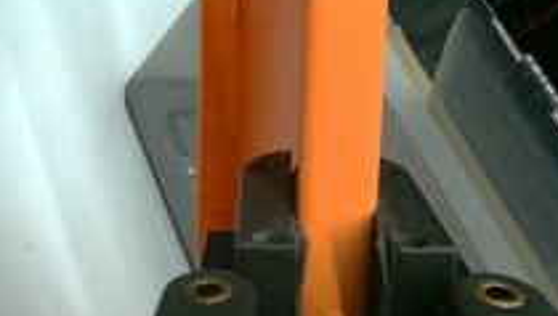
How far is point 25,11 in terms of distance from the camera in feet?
0.729

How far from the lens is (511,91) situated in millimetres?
299

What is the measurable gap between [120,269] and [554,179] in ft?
0.724

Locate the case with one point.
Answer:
[304,88]

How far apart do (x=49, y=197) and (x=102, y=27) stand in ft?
0.301

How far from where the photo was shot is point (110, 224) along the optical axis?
19.6cm

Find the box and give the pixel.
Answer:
[482, 168]

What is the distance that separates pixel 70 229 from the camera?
0.185 meters

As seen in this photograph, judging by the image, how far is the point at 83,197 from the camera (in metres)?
0.195

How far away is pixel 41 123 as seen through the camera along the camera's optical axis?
199 millimetres

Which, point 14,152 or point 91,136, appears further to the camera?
point 91,136

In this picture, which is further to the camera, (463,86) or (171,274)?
(463,86)

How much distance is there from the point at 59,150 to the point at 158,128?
1.77 inches

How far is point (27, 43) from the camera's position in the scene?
21.4 centimetres

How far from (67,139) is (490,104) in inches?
8.63

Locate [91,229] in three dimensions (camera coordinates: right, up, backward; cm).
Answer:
(-6.2, -2.4, -19.0)

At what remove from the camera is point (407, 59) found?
33.2 cm

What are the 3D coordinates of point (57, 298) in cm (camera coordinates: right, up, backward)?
(-6.6, -4.2, -17.0)

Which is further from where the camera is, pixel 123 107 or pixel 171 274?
pixel 123 107
